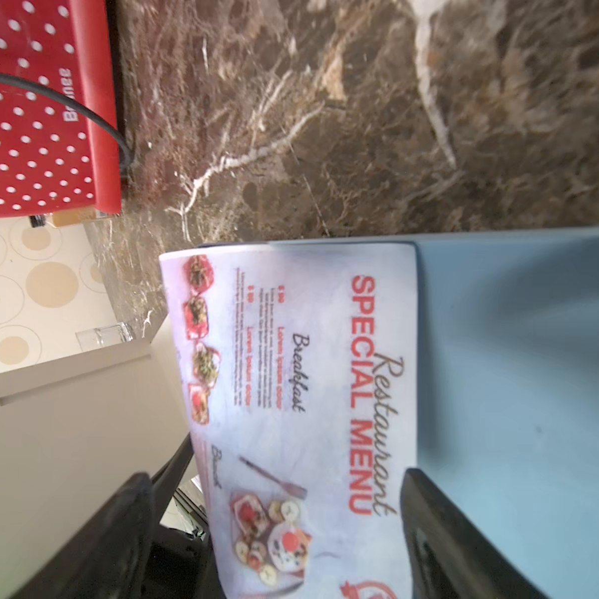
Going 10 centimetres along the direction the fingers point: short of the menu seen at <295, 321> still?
No.
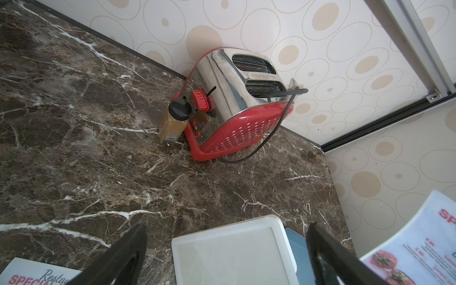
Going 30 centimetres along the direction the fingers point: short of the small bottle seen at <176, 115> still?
No.
